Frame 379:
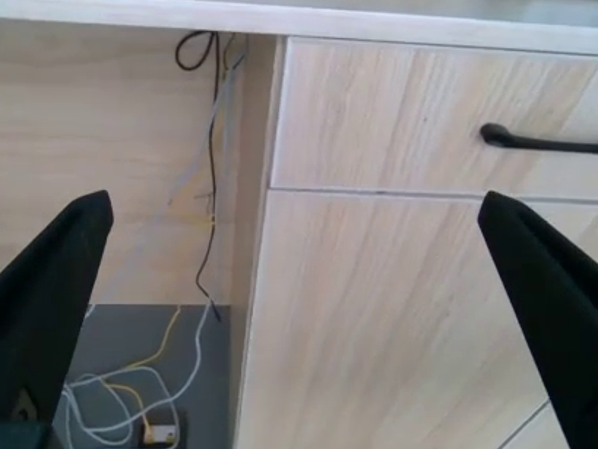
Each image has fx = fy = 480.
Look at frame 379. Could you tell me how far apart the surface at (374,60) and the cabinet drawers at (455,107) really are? Roughly 7.5cm in a straight line.
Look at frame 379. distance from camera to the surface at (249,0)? Roughly 29.6cm.
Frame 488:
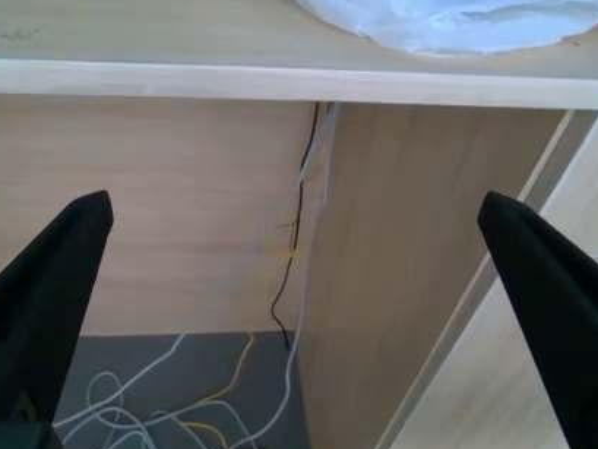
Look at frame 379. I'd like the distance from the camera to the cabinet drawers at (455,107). 36.2cm or so.
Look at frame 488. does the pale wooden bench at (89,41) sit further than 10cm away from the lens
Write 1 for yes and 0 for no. 1
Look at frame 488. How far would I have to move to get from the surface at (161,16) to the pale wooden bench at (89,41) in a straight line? I'd say 5.3cm.
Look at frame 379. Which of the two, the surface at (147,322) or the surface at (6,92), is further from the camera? Farther: the surface at (147,322)
